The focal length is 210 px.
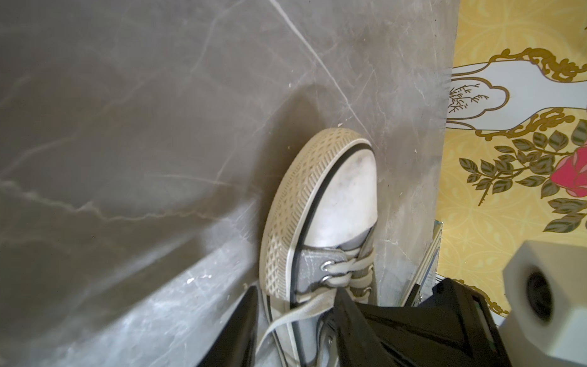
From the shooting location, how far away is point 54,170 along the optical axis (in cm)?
6.6

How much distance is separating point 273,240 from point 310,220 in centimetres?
2.3

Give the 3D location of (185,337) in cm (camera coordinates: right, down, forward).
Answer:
(-5.4, 7.2, 10.7)

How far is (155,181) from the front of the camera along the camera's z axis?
0.085 meters

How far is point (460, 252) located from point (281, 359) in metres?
0.649

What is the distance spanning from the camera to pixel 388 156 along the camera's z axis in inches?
9.81

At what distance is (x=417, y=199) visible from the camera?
14.48 inches

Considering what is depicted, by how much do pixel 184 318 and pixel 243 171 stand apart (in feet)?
0.241

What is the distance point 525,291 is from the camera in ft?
0.301

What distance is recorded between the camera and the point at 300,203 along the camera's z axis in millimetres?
106

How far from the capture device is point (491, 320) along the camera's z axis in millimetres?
136

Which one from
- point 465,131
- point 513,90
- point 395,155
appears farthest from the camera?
point 465,131

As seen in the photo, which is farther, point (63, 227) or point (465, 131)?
point (465, 131)

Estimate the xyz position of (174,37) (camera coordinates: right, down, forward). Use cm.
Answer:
(-4.7, -5.3, 8.1)

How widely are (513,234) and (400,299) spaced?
337mm

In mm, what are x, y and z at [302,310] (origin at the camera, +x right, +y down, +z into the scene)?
(5, 68, 121)

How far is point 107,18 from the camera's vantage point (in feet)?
0.222

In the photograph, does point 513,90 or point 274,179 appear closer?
point 274,179

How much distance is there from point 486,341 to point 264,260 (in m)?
0.134

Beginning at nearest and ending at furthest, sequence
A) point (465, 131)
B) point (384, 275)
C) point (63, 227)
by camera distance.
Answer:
point (63, 227), point (384, 275), point (465, 131)

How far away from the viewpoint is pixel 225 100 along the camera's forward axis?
0.328ft

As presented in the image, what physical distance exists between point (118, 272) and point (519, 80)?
625mm

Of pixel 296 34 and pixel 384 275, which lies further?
pixel 384 275
